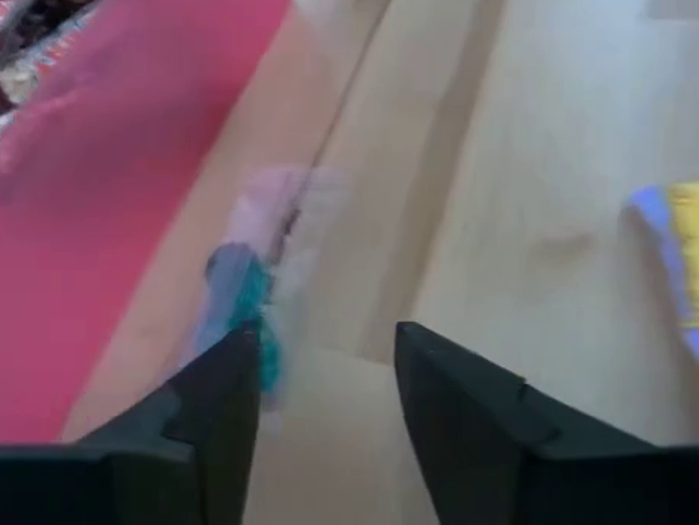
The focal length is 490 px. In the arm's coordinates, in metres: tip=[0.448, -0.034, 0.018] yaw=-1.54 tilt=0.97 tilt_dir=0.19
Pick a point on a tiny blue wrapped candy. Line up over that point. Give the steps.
Tiny blue wrapped candy: pixel (240, 301)
Where the gripper would land: (342, 373)
Gap right in the image ≈ -0.026 m
Gap up in the image ≈ 0.022 m
Image right, in the arm's axes = (cos(yaw), sin(yaw)) = (cos(-1.54), sin(-1.54)) = (0.031, -1.000)
Image up, in the arm's axes = (-sin(yaw), cos(yaw)) = (1.000, 0.031)
Move = gap right × image right + gap up × image up = -0.026 × (0.031, -1.000) + 0.022 × (1.000, 0.031) = (0.021, 0.027) m
Target = tip + move = (0.448, -0.034) + (0.021, 0.027) = (0.469, -0.007) m
Distance to move = √(0.021² + 0.027²) = 0.034 m
Already lined up (within 0.02 m)? 0.034 ≥ 0.02, so no
